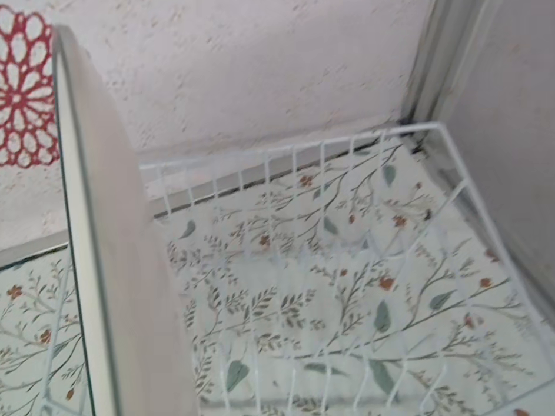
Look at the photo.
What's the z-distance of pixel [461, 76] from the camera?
52.2cm.
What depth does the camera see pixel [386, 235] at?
45.8cm.
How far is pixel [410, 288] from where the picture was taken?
42.3cm.
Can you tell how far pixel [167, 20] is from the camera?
36.8cm.
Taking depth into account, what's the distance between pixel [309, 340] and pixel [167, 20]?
31.5cm.
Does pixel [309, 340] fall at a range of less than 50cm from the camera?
Yes.
